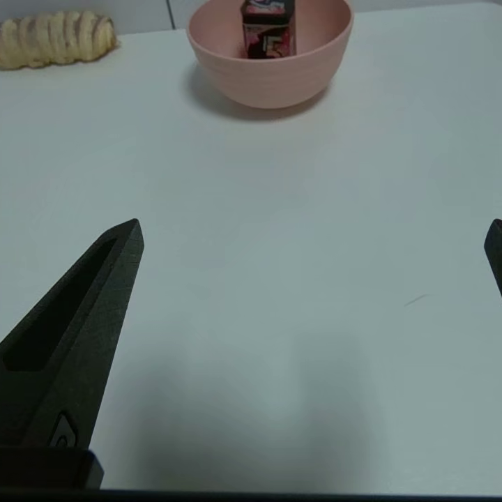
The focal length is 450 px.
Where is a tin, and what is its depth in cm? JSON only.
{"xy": [268, 28], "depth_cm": 38.7}
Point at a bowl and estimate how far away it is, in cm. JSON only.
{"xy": [270, 77], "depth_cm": 36.2}
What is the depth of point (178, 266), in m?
0.330
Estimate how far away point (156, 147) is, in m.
0.416
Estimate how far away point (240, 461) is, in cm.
24.5
